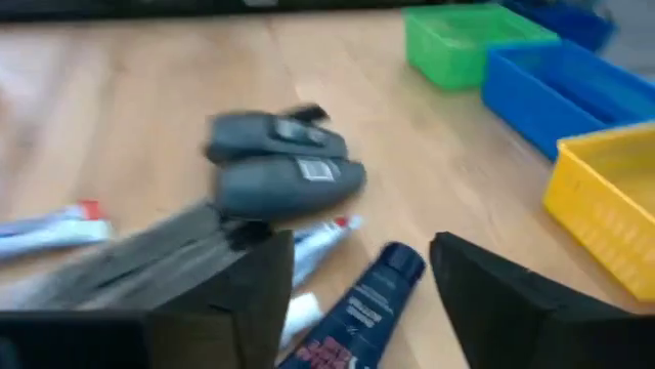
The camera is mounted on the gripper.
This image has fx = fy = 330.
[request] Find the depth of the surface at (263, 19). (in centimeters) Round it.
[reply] 50 cm
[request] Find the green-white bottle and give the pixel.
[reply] Green-white bottle not found
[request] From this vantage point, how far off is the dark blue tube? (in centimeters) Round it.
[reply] 18 cm
